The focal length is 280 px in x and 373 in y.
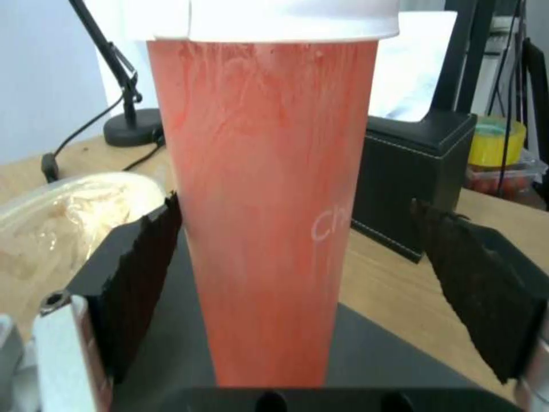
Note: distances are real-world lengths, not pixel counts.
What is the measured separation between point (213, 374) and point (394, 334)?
0.133m

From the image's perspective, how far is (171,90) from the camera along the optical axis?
89 millimetres

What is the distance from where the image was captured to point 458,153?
281mm

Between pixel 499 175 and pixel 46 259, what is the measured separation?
71.2 cm

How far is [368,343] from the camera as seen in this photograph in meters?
0.202

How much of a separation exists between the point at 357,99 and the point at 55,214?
26.4 centimetres

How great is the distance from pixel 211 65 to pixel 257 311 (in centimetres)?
7.2

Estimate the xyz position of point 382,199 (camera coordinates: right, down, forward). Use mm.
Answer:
(111, -4, 288)

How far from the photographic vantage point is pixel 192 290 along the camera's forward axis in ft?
0.817

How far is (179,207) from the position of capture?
11.5cm

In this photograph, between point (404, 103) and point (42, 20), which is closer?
point (404, 103)

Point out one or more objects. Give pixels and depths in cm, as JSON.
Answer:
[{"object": "red drink cup", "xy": [263, 217], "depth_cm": 9.5}, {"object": "black tissue box", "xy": [414, 149], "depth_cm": 25.4}]

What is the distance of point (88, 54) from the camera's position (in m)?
0.719

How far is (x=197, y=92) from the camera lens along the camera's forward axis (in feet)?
0.277

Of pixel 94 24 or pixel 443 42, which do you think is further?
pixel 94 24

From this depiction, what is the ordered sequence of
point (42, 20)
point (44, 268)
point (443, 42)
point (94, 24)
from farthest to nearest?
point (42, 20), point (94, 24), point (443, 42), point (44, 268)

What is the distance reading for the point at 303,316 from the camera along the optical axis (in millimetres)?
117

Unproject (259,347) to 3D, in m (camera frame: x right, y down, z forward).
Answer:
(-0.007, 0.047, 0.123)
